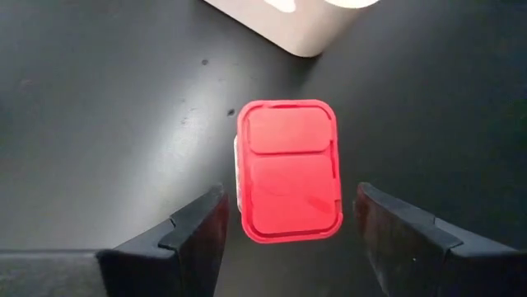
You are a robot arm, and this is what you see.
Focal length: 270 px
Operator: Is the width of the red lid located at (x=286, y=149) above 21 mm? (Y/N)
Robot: Y.
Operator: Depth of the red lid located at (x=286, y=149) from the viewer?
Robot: The camera sees the red lid located at (x=286, y=149) at a depth of 12.3 cm.
